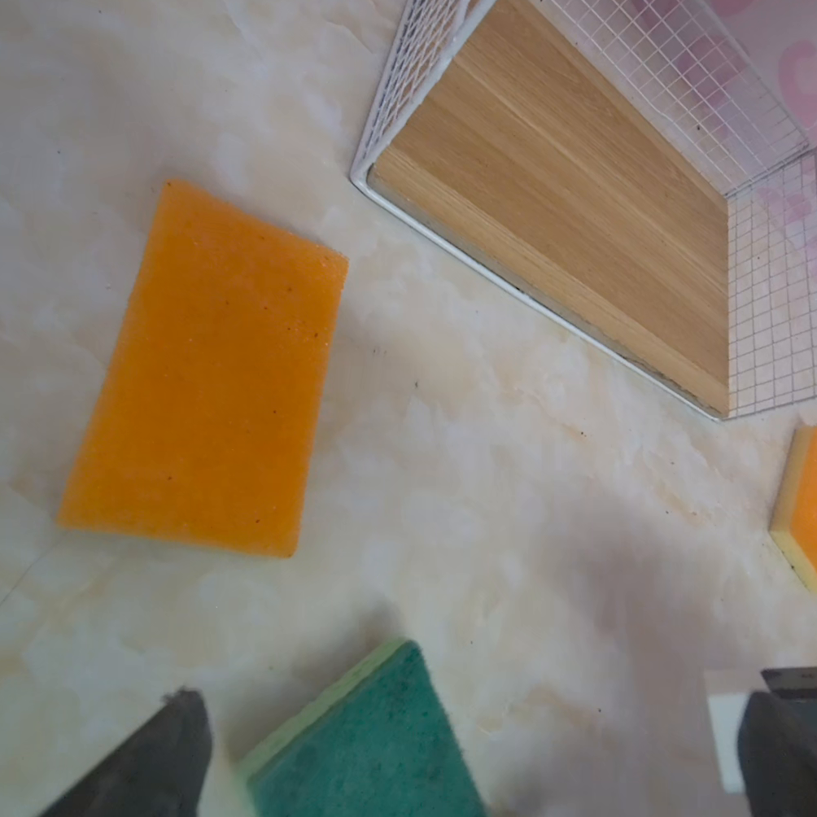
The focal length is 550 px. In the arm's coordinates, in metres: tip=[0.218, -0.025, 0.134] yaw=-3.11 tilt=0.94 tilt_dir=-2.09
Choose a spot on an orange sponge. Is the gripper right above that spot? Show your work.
Orange sponge: at (193, 460)
Spot straight below the gripper: (248, 658)
Gap right in the image ~ -0.029 m
Gap up in the image ~ 0.060 m
Image right, in the arm's axes = (cos(yaw), sin(yaw)) = (cos(-3.11), sin(-3.11)) = (-1.000, -0.032)
Image up, in the arm's axes = (-sin(yaw), cos(yaw)) = (0.032, -1.000)
Move = gap right * image right + gap up * image up = -0.029 * (-1.000, -0.032) + 0.060 * (0.032, -1.000) = (0.031, -0.059) m
New position = tip + move = (0.218, -0.025) + (0.031, -0.059) = (0.249, -0.084) m
Length of the move = sqrt(0.031**2 + (-0.059)**2) = 0.067 m
Lined up (within 0.02 m)? 0.067 >= 0.02, so no
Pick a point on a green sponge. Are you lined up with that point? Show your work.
Green sponge: at (367, 800)
Spot straight below the gripper: (248, 658)
Gap right in the image ~ 0.036 m
Gap up in the image ~ -0.042 m
Image right, in the arm's axes = (cos(yaw), sin(yaw)) = (cos(-3.11), sin(-3.11)) = (-1.000, -0.032)
Image up, in the arm's axes = (-sin(yaw), cos(yaw)) = (0.032, -1.000)
Move = gap right * image right + gap up * image up = 0.036 * (-1.000, -0.032) + (-0.042) * (0.032, -1.000) = (-0.037, 0.041) m
New position = tip + move = (0.218, -0.025) + (-0.037, 0.041) = (0.181, 0.016) m
Length of the move = sqrt((-0.037)**2 + 0.041**2) = 0.055 m
Lined up (within 0.02 m)? 0.055 >= 0.02, so no
